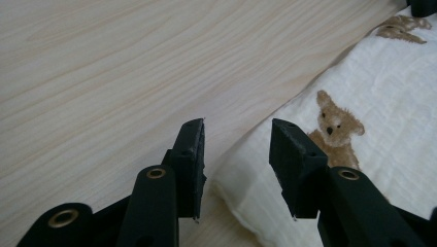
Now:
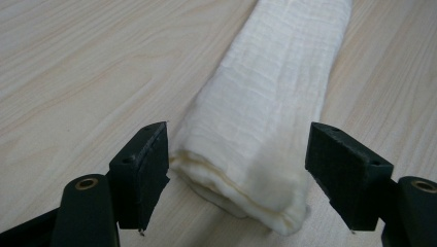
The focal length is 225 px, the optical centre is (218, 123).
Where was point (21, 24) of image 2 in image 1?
[122, 74]
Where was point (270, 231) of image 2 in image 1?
out of view
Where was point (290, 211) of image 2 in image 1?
out of view
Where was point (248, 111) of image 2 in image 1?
hidden
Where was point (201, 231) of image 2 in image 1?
out of view
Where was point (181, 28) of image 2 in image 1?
[283, 100]
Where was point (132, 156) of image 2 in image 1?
on the gripper
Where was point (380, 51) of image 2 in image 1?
out of view
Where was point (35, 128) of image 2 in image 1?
hidden
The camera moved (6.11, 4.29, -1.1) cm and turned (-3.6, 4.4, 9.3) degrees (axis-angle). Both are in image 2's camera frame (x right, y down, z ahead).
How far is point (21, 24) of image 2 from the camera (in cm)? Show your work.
Match in image 1: (122, 74)
Lens distortion: small
With the camera's turn undone = (122, 74) rotated by (3.6, -4.4, -9.3) degrees = (91, 75)
Shift in x = 91 - 21 = 70 px
Pixels from centre = 91 - 218 = -127 px
Depth = (focal length · move right - pixels from centre · move ahead) / shift = (225 · 6.11 - (-127) · (-1.1)) / 70 = (1374.75 - 139.7) / 70 = 1235.05 / 70 = 17.6 cm
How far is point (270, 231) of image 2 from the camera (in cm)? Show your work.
Match in image 1: out of view, so can't triangulate
Depth ≈ 12.1 cm
